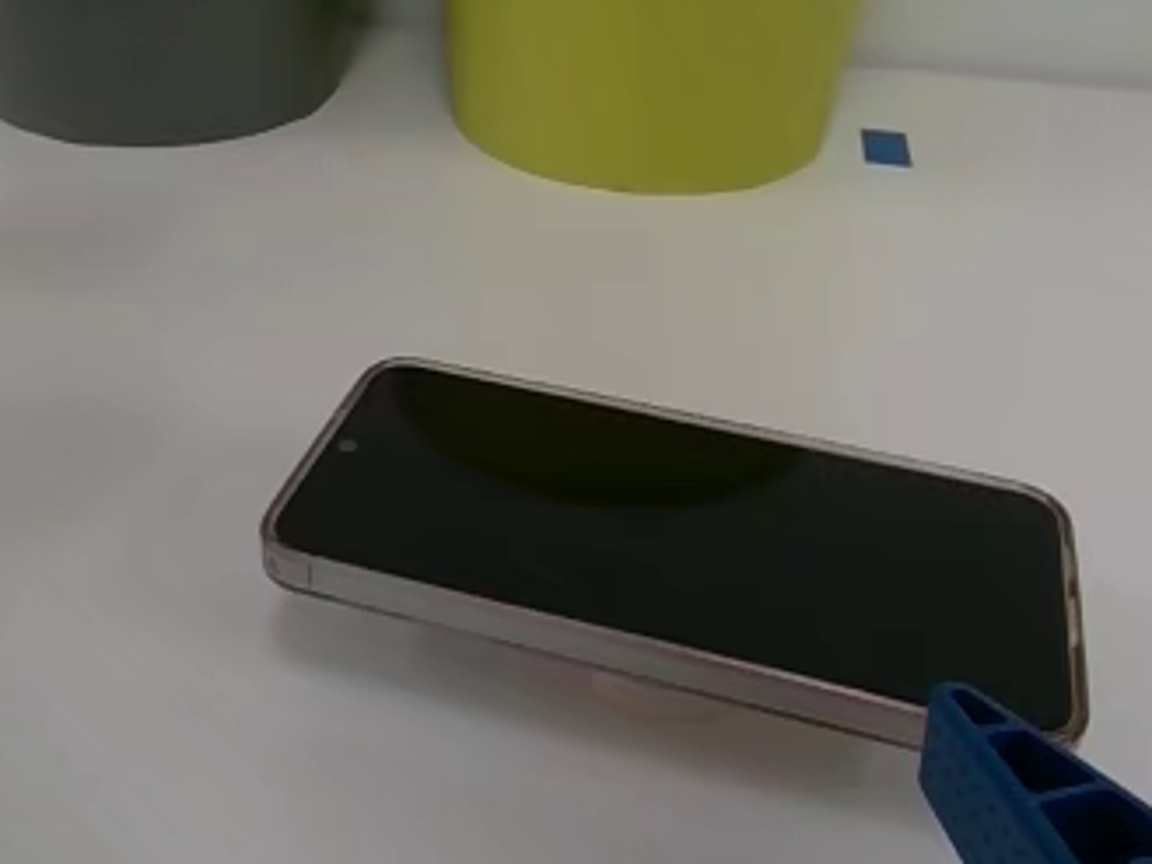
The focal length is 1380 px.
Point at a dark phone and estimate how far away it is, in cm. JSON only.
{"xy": [674, 540], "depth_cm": 28.7}
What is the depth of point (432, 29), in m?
0.686
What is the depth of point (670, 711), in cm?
29.5
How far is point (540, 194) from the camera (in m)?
0.524
